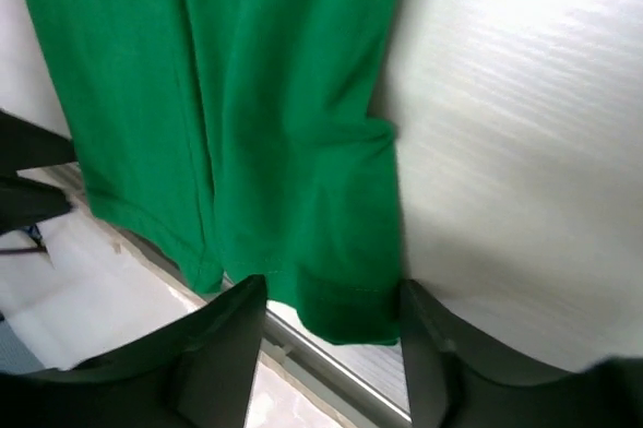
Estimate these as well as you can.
(1) From the wrist camera, does the green cloth at [214, 90] show up left or right of the gripper?
Solution: left
(2) What is the depth gap between the gripper fingertips and the green cloth at [214, 90], along the approach direction only? Report lengths in cm.
Solution: 5.7 cm
